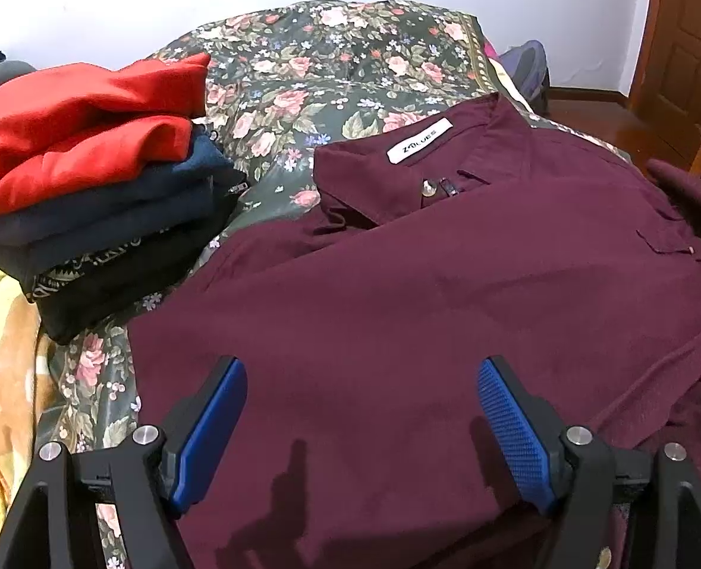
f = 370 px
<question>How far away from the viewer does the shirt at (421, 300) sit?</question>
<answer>Estimated at 20.1cm.</answer>
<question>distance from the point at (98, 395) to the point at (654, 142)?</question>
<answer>That's roughly 223.7cm.</answer>
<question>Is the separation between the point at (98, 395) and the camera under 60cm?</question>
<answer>Yes.</answer>
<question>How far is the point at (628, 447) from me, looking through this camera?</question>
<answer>It's roughly 10.5cm from the lens.</answer>
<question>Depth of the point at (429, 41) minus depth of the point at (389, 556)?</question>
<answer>It's 49.4cm deeper.</answer>
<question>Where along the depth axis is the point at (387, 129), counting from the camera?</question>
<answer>It's about 33.3cm away.</answer>
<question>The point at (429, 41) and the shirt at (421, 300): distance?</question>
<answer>About 64.5cm apart.</answer>
